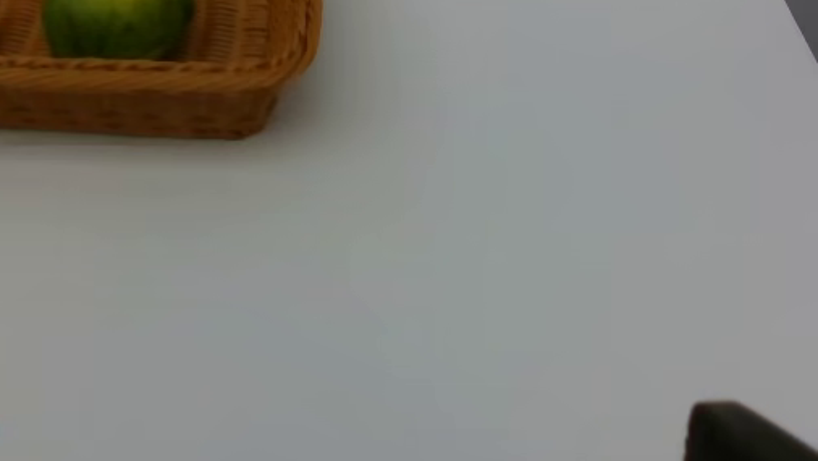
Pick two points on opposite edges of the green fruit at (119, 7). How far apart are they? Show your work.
Actual size ≈ 8.0 cm
Edge pixels: (44, 7), (193, 7)
Apparent size = 193 - 44 = 149 px
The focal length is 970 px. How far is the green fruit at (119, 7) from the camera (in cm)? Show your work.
Depth = focal length * actual size / apparent size = 970 * 8.0 / 149 = 52.1 cm
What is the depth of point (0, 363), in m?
0.445
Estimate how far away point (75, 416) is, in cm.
42.6
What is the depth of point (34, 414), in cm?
42.7
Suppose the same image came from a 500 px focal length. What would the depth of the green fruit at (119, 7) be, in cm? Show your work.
Depth = focal length * actual size / apparent size = 500 * 8.0 / 149 = 26.8 cm
